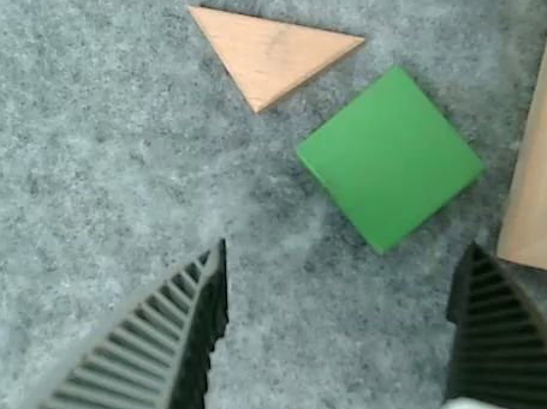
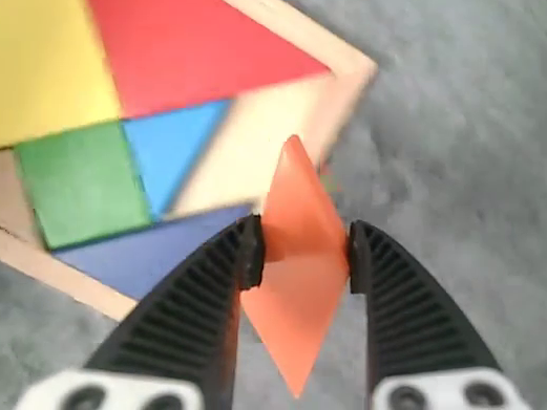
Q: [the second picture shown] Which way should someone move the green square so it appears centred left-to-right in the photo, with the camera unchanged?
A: right
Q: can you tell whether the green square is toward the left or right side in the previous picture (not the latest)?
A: right
